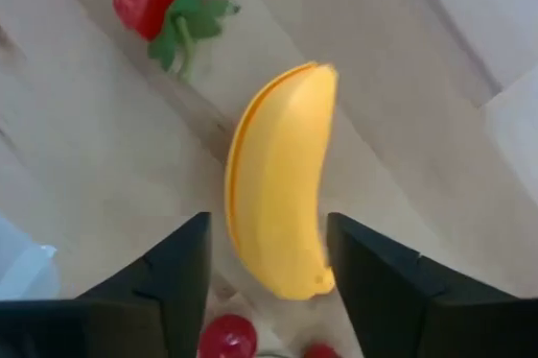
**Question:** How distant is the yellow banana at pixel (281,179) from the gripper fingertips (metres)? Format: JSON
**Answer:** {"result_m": 0.020}

